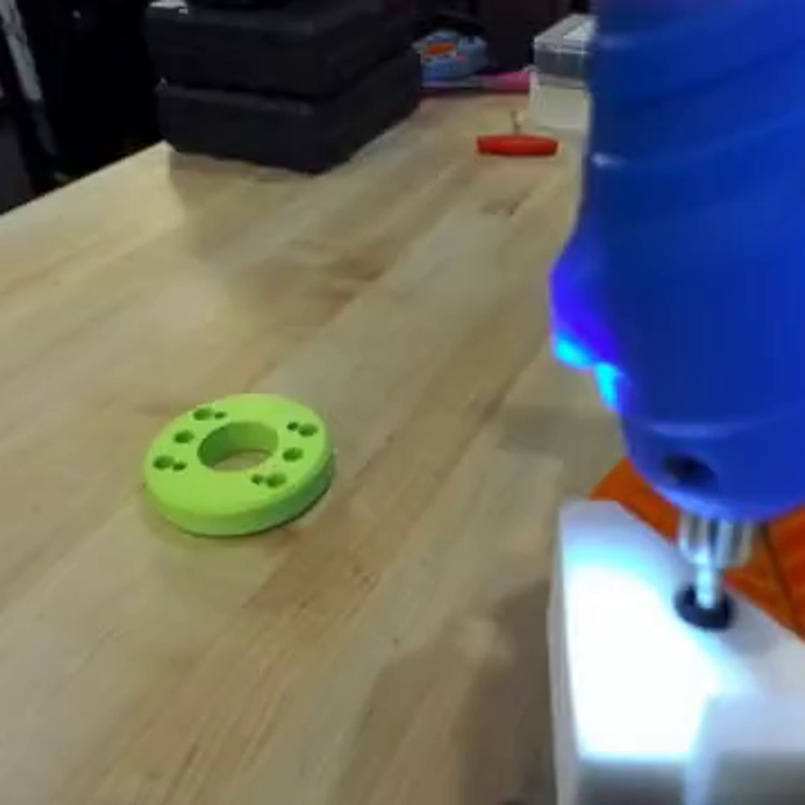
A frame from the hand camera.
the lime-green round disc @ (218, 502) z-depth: 37.1cm
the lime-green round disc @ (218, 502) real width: 8.5cm
